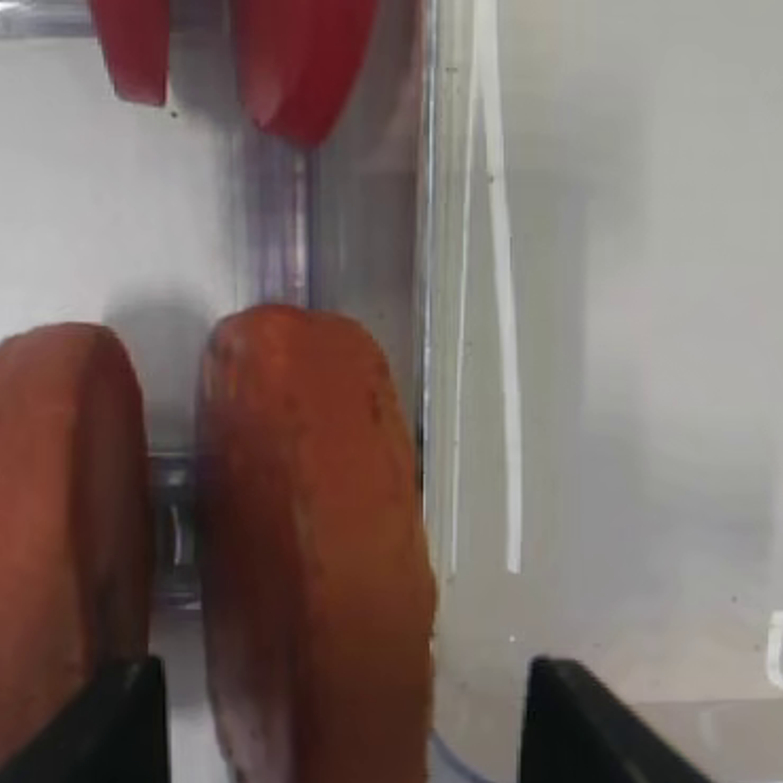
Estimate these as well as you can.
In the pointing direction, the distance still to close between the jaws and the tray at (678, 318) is 11.3 centimetres.
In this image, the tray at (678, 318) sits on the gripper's right.
